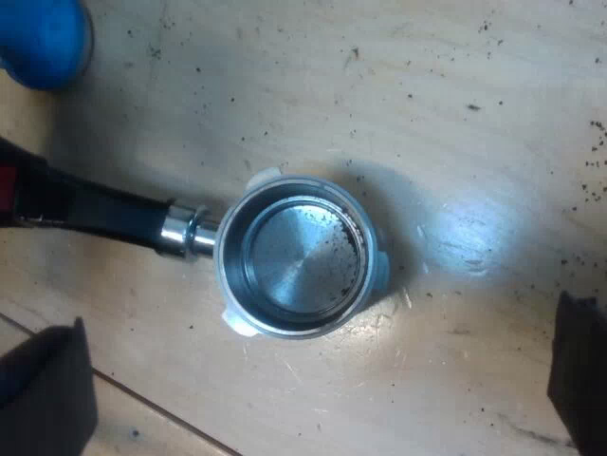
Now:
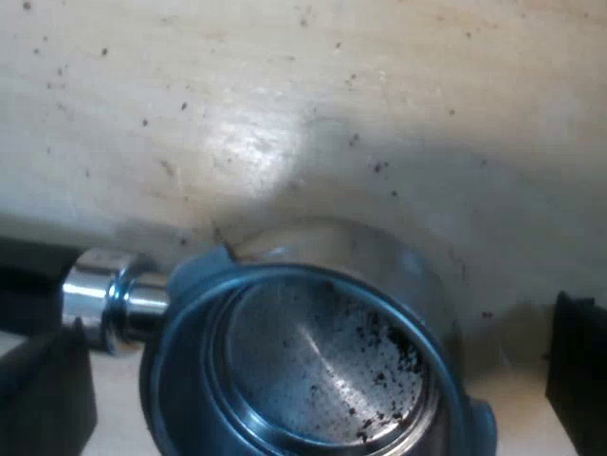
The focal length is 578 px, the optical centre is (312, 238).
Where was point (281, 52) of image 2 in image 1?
[321, 114]
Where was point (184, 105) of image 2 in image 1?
[265, 133]
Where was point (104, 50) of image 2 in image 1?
[231, 99]
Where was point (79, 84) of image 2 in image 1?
[213, 114]
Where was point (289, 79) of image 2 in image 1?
[322, 127]
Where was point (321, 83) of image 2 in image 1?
[338, 132]
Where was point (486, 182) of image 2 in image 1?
[410, 193]
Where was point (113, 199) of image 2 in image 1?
[212, 178]
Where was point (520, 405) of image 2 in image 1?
[412, 324]
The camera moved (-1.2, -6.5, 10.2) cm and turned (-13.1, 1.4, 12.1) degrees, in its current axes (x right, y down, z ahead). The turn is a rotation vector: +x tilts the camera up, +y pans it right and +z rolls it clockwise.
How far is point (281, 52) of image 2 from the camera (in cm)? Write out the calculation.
Match in image 1: (321, 114)
Lens distortion: small
With the camera's turn undone = (321, 114) rotated by (13.1, -1.4, -12.1) degrees = (264, -31)
Parallax in y = -31 − 52 = -83 px
Pixels from centre = -31 − 238 = -269 px
Depth = (focal length × move down − pixels from centre × move ahead) / parallax = (578 × (-6.5) − (-269) × 10.2) / (-83) = (-3757 − (-2743.8)) / (-83) = -1013.2 / (-83) = 12.2 cm
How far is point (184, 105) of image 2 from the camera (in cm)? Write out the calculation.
Match in image 1: (265, 133)
Lens distortion: small
With the camera's turn undone = (265, 133) rotated by (13.1, -1.4, -12.1) degrees = (210, 4)
Parallax in y = 4 − 105 = -101 px
Pixels from centre = 4 − 238 = -234 px
Depth = (focal length × move down − pixels from centre × move ahead) / parallax = (578 × (-6.5) − (-234) × 10.2) / (-101) = (-3757 − (-2386.8)) / (-101) = -1370.2 / (-101) = 13.6 cm
